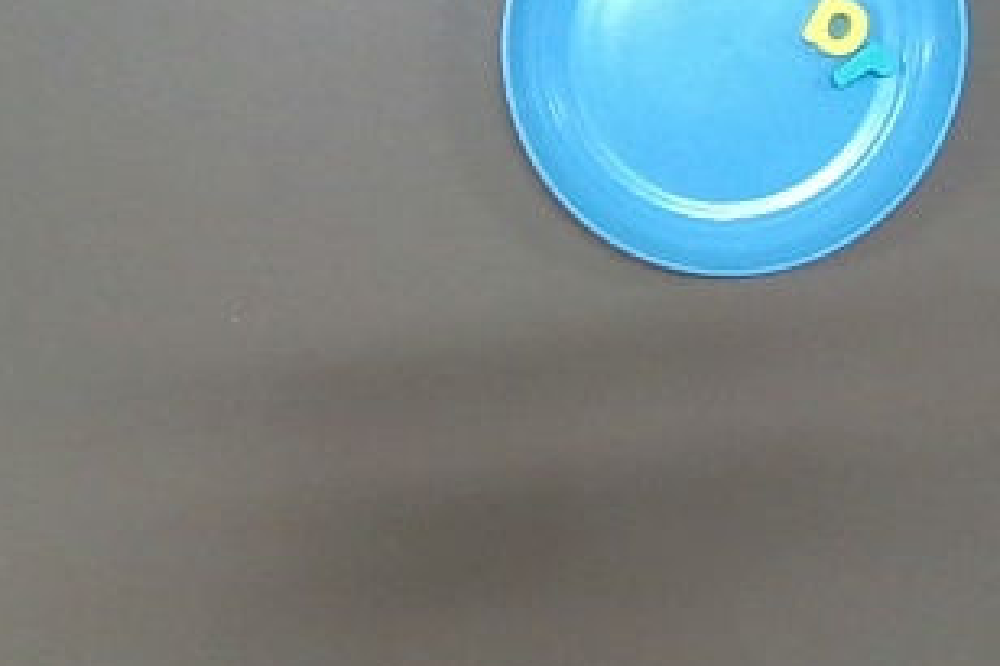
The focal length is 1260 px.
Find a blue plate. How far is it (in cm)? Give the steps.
Location: (735, 40)
Edge pixels: (504, 42), (965, 42)
Size in the image = 965 - 504 = 461 px
Physical size ≈ 19.7 cm
Depth = focal length * physical size / size in the image = 1260 * 19.7 / 461 = 53.8 cm
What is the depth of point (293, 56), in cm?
56.5
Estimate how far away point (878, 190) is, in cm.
54.9
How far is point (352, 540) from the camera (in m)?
0.599
